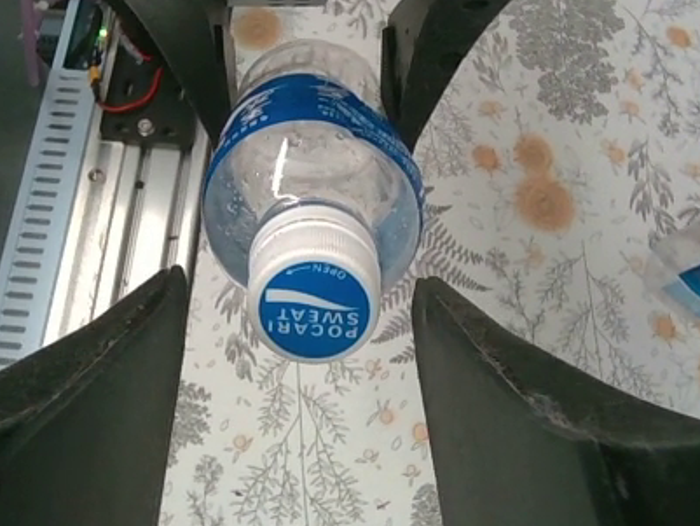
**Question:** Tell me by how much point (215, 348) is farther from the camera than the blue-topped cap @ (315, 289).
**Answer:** 0.317 m.

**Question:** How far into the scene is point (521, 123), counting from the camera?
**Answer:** 0.548 m.

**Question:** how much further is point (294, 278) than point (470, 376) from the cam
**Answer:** 0.045 m.

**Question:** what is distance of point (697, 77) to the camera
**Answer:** 0.583 m.

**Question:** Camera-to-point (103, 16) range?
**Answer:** 0.534 m.

